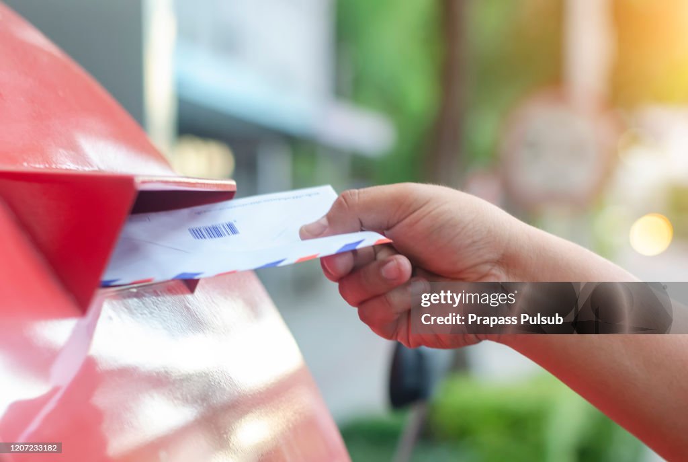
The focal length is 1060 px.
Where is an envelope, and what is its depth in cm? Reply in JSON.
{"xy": [227, 237], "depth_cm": 60.4}
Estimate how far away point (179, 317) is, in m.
0.596
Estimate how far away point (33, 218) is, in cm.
53.5
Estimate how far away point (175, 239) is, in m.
0.584
